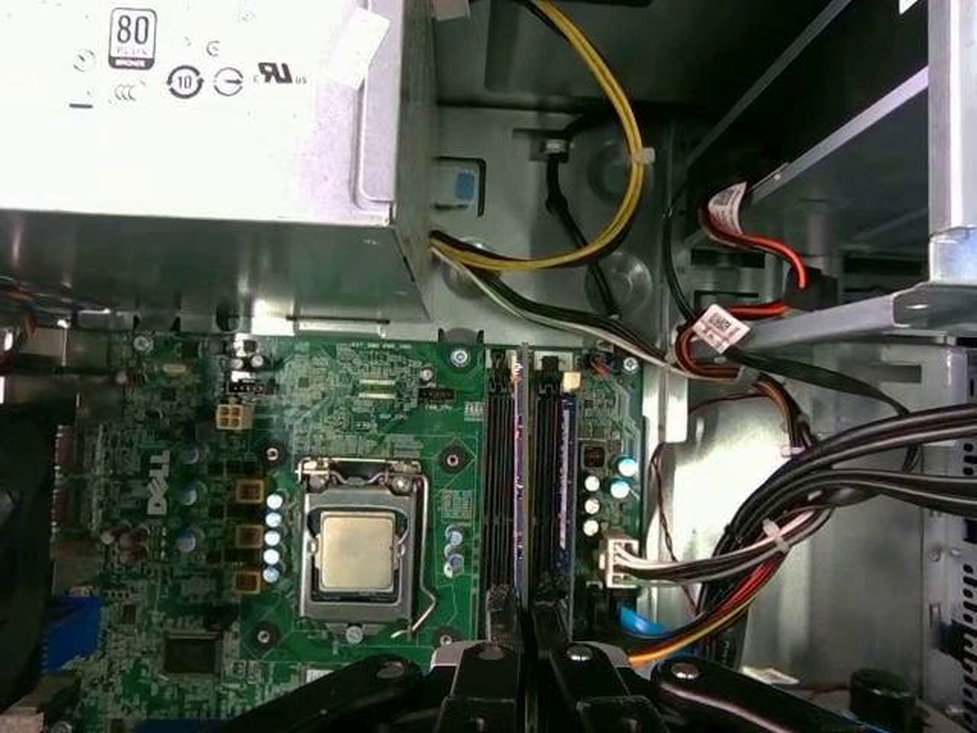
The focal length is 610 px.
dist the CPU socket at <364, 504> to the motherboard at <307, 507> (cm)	2
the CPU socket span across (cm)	5
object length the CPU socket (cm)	7
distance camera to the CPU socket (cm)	25
